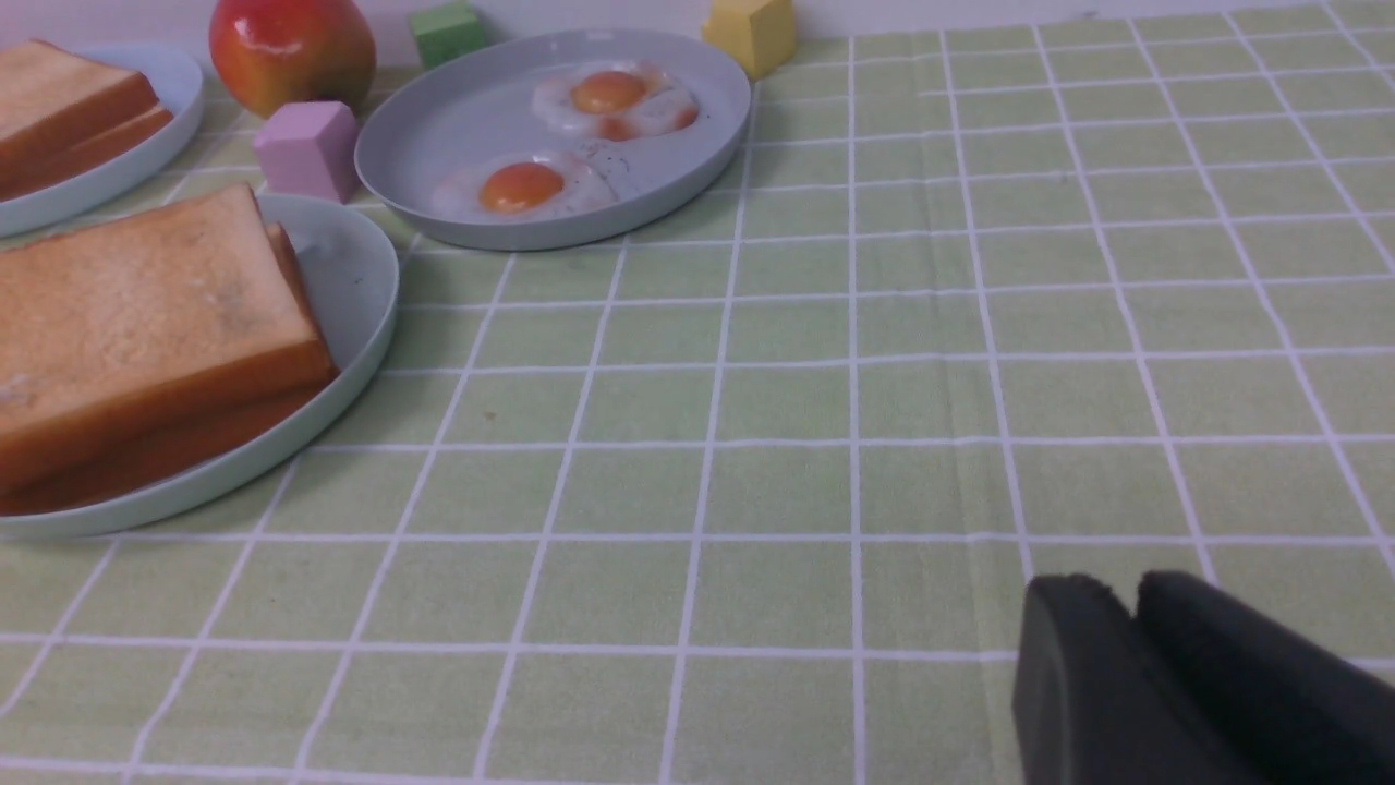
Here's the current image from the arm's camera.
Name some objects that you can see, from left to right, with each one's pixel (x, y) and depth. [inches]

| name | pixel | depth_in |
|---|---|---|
| toasted bread slice | [53, 99] | 19.9 |
| toasted bread slice | [99, 149] | 20.0 |
| toasted bread slice | [114, 335] | 13.3 |
| gray plate | [177, 80] | 22.2 |
| red apple | [268, 55] | 18.9 |
| pink block | [304, 148] | 17.8 |
| gray plate | [350, 267] | 16.6 |
| gray plate | [474, 108] | 20.5 |
| fried egg | [545, 184] | 17.7 |
| fried egg | [621, 100] | 19.7 |

